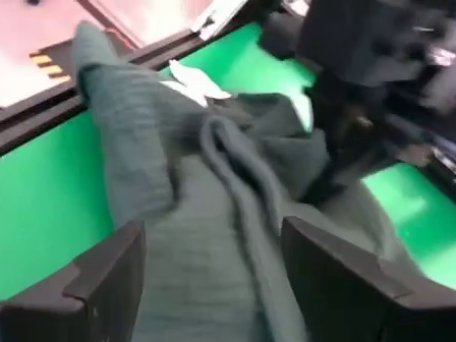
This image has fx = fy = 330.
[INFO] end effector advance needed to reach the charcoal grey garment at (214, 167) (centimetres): 9.4
